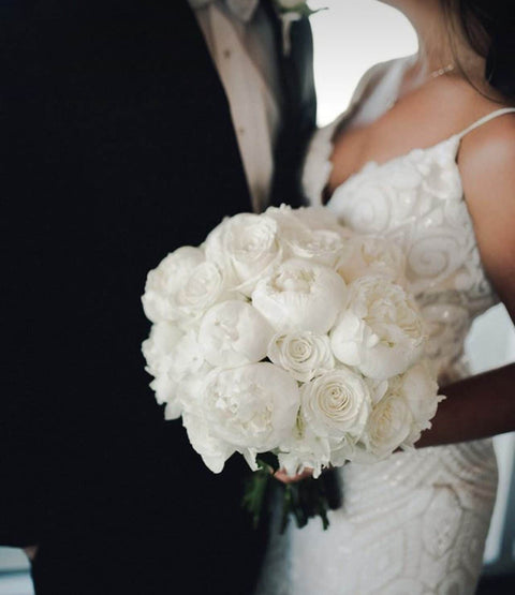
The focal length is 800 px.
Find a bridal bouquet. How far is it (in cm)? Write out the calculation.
Pixel: (289, 350)
Opposite edges: (175, 251), (405, 448)
Apparent span = sqrt((405 - 175)**2 + (448 - 251)**2) = 303 px
Real span ~ 25.0 cm
Depth = focal length * real span / apparent span = 800 * 25.0 / 303 = 66.0 cm
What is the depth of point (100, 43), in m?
0.804
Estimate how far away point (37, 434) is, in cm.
80.4
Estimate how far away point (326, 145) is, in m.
0.939
